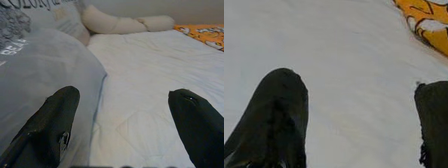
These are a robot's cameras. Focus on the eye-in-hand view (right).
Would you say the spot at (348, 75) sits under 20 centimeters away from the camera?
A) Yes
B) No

B)

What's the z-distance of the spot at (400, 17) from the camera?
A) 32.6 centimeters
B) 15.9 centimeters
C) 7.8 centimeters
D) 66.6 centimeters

D)

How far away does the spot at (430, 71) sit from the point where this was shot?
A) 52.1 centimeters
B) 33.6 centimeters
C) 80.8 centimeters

A)

